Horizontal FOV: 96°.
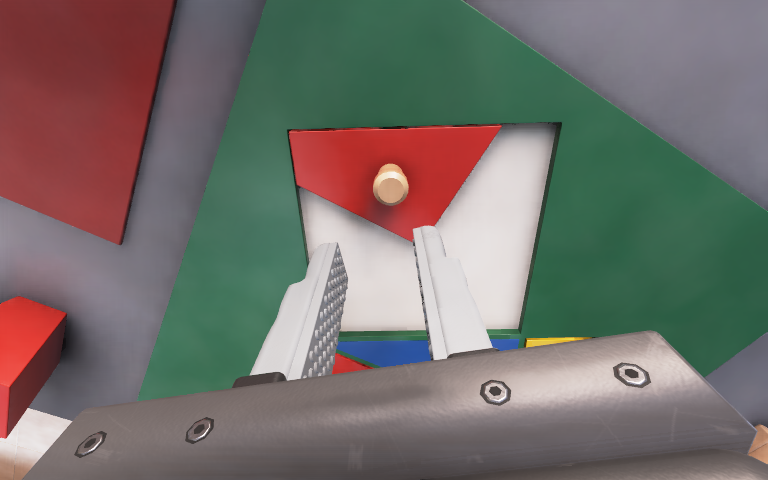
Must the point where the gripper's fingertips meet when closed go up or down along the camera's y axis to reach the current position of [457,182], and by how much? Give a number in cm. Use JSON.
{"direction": "up", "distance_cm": 3.3}

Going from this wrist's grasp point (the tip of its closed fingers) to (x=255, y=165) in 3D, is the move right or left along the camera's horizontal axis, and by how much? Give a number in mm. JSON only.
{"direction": "left", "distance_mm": 58}

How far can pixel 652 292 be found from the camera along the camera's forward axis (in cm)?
19.3

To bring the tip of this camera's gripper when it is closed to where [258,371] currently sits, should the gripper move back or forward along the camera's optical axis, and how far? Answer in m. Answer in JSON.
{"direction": "back", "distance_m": 0.065}

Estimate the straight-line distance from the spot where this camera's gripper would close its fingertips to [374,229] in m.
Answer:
0.032

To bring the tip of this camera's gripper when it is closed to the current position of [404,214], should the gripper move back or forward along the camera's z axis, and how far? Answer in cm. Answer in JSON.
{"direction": "forward", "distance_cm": 1.9}

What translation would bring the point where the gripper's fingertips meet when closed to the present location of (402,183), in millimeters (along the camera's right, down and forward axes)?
(10, -30, -9)

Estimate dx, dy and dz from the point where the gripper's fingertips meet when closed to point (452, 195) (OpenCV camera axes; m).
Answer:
(0.035, -0.028, 0.014)

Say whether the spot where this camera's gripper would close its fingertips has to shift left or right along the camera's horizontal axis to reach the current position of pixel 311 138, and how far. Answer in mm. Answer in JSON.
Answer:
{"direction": "left", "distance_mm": 30}

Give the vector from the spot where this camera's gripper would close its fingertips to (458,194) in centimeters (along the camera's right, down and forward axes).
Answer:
(3.9, -2.9, 2.1)

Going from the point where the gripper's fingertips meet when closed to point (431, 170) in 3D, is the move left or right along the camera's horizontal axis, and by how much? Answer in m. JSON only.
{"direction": "right", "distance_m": 0.024}

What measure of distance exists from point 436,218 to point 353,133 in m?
0.057

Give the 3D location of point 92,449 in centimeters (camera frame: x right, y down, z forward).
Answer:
(-5.1, 3.6, 6.1)

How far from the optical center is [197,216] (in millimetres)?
175

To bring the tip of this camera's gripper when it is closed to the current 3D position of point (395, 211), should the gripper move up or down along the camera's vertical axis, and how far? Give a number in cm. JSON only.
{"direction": "up", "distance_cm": 2.0}

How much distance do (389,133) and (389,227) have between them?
46 millimetres

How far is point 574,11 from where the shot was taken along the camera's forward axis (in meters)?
0.148

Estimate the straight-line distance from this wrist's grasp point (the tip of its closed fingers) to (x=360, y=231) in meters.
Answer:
0.034

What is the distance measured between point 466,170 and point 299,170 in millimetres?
77

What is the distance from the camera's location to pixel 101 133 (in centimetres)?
17.0
